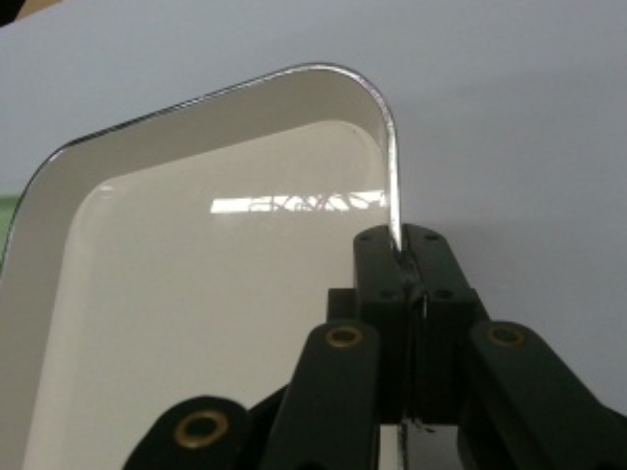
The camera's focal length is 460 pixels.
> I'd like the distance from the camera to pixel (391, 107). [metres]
0.20
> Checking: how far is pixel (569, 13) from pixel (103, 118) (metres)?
0.31
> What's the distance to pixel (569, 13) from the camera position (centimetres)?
17
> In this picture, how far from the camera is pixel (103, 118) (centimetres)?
34
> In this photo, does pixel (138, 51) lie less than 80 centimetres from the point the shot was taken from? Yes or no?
Yes
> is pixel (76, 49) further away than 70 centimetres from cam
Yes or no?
No
